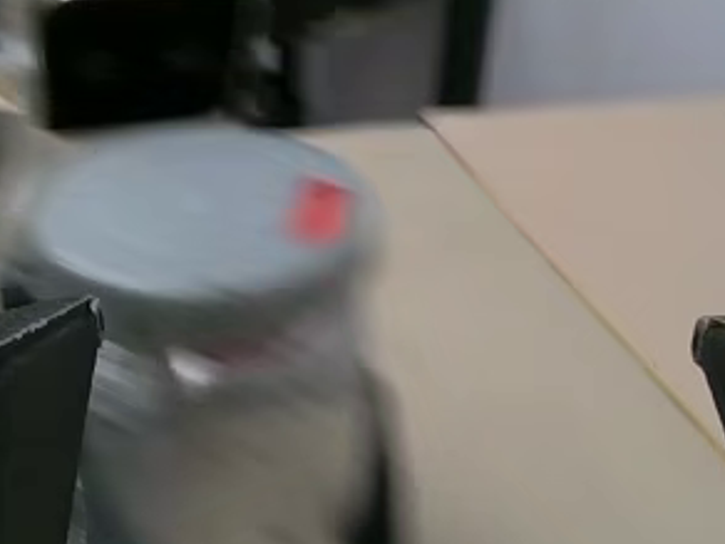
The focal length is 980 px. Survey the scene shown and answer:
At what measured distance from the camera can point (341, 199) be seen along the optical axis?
17.1 cm

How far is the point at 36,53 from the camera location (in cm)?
16.9

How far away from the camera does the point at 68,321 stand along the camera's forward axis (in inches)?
3.59

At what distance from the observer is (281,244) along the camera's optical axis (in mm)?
155

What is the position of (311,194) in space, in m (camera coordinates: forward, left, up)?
(0.171, 0.009, 0.013)

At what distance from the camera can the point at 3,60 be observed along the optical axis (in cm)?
25.0

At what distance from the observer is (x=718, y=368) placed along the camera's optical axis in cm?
10.1

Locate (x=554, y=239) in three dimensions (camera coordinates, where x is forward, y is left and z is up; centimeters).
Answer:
(56.6, -10.9, 1.9)

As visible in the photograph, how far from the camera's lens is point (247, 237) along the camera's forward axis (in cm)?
15.6

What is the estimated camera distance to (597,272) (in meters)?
0.54

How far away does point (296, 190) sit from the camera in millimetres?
172

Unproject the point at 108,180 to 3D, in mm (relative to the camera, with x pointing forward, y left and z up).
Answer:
(175, 46, 17)
